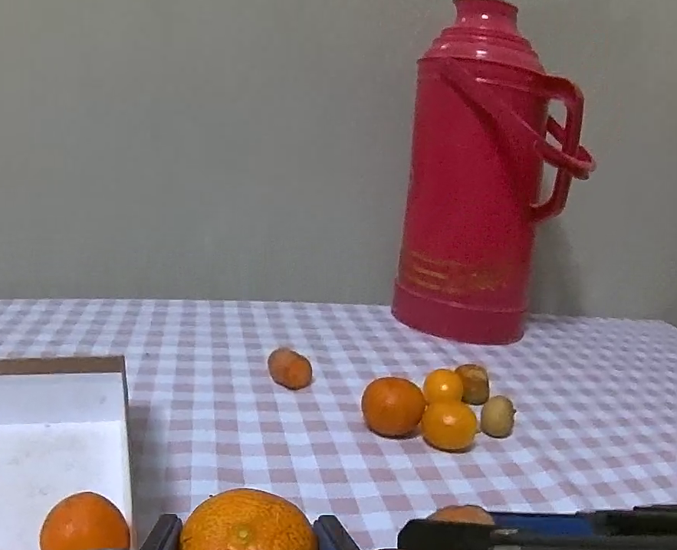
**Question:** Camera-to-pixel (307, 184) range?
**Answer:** 25.9 inches.

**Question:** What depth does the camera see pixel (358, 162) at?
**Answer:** 26.2 inches.

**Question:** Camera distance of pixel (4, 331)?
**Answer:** 18.9 inches.

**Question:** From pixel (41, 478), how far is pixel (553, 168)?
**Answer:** 27.0 inches.

